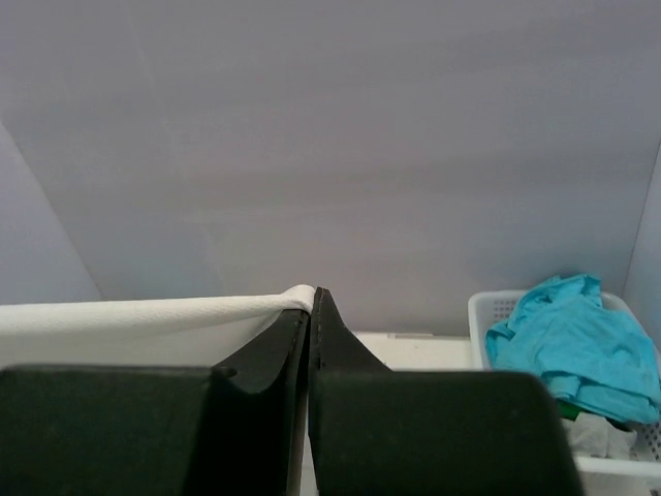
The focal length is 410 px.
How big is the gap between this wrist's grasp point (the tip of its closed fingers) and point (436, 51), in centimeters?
56.7

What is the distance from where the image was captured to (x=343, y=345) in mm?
92

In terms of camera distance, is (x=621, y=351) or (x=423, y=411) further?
(x=621, y=351)

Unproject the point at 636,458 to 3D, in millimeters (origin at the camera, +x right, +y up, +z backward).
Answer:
(427, -285, -559)

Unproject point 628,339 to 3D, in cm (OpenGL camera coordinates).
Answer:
(44.5, -12.7, -59.7)

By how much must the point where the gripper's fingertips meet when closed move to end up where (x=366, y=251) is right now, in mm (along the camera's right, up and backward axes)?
(77, 22, -661)

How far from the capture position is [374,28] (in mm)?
594

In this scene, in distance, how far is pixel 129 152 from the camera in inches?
31.82

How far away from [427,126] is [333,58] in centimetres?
18.4

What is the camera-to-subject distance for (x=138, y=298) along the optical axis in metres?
1.05

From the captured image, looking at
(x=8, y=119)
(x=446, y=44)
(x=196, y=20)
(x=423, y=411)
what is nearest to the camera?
(x=423, y=411)

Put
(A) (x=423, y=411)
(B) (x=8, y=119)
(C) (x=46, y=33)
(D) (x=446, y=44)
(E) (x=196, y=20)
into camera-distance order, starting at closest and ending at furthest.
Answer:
(A) (x=423, y=411) → (D) (x=446, y=44) → (E) (x=196, y=20) → (C) (x=46, y=33) → (B) (x=8, y=119)

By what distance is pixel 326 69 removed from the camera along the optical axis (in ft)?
2.10

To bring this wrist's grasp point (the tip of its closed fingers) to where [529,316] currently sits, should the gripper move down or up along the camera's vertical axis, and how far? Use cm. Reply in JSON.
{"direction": "down", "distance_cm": 9.3}

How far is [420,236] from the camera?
2.508 ft

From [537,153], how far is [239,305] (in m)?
0.64

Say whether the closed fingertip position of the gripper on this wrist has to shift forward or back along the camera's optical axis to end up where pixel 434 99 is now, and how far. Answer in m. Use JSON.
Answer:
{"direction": "forward", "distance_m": 0.480}

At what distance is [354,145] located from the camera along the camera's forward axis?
697 millimetres

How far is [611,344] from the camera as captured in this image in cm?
60.2

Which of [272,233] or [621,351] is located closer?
[621,351]

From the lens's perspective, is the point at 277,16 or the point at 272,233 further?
the point at 272,233

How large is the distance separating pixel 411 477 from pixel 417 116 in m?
0.68

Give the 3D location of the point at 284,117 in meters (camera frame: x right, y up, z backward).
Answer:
(-0.080, 0.237, -0.698)

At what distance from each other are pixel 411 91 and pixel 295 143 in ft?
0.71

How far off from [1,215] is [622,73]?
44.64 inches

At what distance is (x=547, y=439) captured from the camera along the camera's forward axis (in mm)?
31

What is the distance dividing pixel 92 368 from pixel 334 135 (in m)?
0.70
